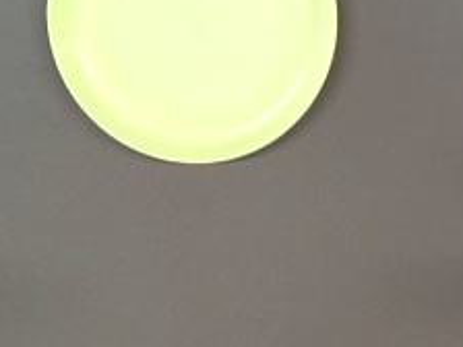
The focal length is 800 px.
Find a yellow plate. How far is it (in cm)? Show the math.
Location: (191, 17)
Opposite edges: (46, 17), (337, 17)
Apparent size = 337 - 46 = 291 px
Actual size: about 18.7 cm
Depth = focal length * actual size / apparent size = 800 * 18.7 / 291 = 51.4 cm
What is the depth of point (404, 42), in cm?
53.0
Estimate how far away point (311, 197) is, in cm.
56.0
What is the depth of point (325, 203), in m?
0.561
